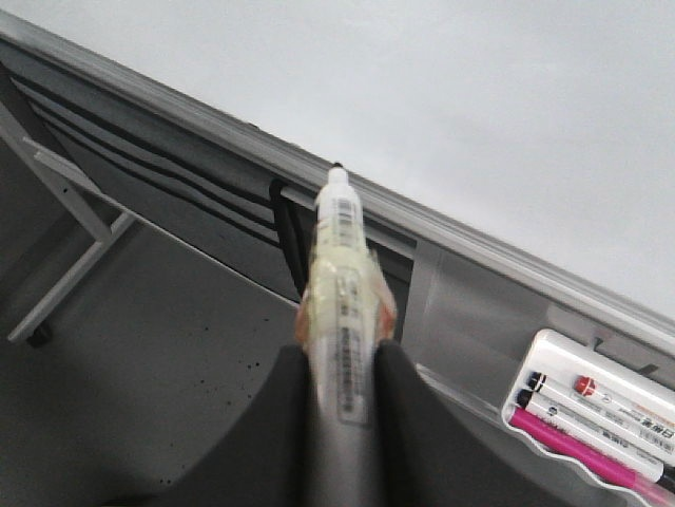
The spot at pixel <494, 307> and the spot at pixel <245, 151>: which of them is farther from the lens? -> the spot at pixel <494, 307>
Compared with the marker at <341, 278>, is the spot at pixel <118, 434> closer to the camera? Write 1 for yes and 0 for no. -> 0
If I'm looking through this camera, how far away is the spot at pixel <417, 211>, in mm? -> about 312 millimetres
